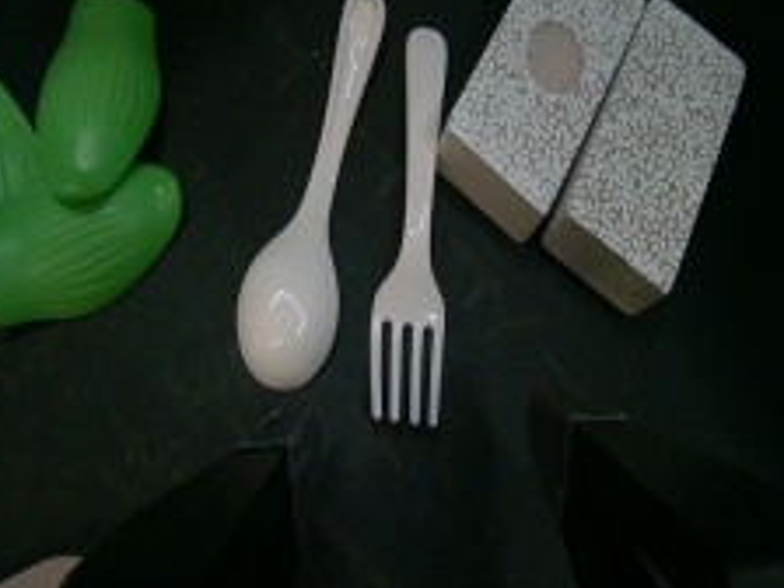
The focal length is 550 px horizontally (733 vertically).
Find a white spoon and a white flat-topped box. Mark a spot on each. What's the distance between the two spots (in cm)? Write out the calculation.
White spoon: at (288, 309), depth ≈ 16.9 cm
White flat-topped box: at (523, 117), depth ≈ 17.6 cm
Difference in the image plane ≈ 8.7 cm
Depth difference = 17.6 - 16.9 = 0.7 cm
Straight-line distance = sqrt(difference in the image plane^2 + depth difference^2) = sqrt(8.7^2 + 0.7^2) = 8.7 cm
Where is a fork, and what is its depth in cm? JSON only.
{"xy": [411, 302], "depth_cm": 17.8}
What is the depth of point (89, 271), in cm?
16.9
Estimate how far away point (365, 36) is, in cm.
19.1
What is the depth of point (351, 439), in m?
0.175
